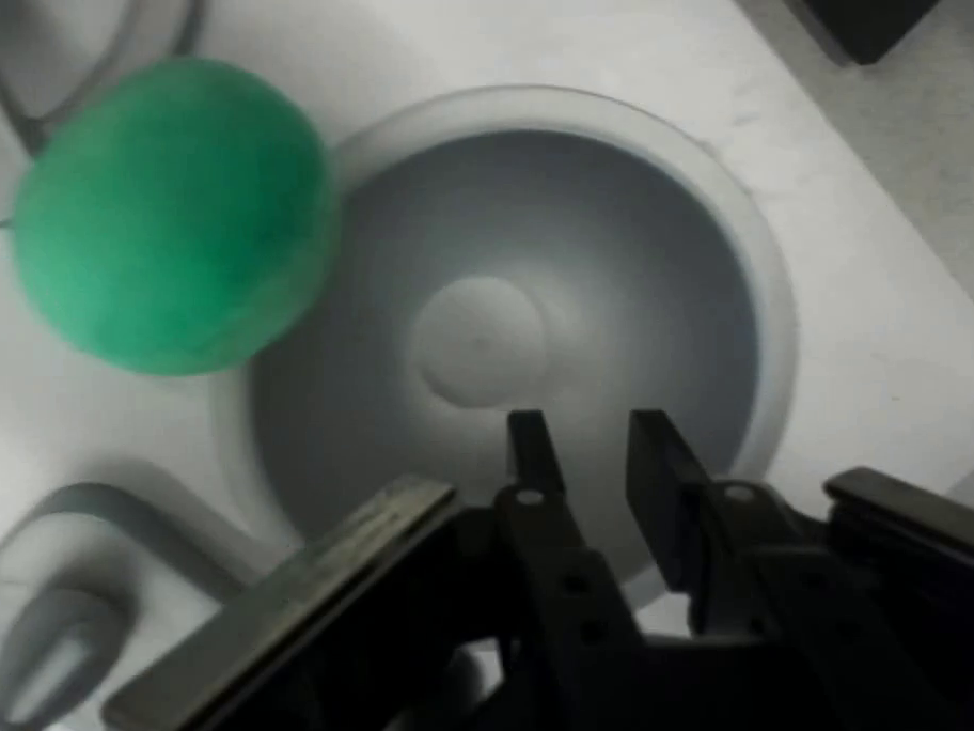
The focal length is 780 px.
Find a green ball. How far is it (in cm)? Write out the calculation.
Position in the image: (177, 196)
Endpoints: (47, 321), (312, 128)
Size in pixels = sqrt((312 - 47)^2 + (321 - 128)^2) = 328 px
Real size ≈ 6.7 cm
Distance from the camera = focal length * real size / size in pixels = 780 * 6.7 / 328 = 15.9 cm
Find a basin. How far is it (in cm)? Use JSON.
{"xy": [558, 284], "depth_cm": 24.4}
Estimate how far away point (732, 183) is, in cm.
21.7
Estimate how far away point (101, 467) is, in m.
0.225
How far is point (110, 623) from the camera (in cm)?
20.6
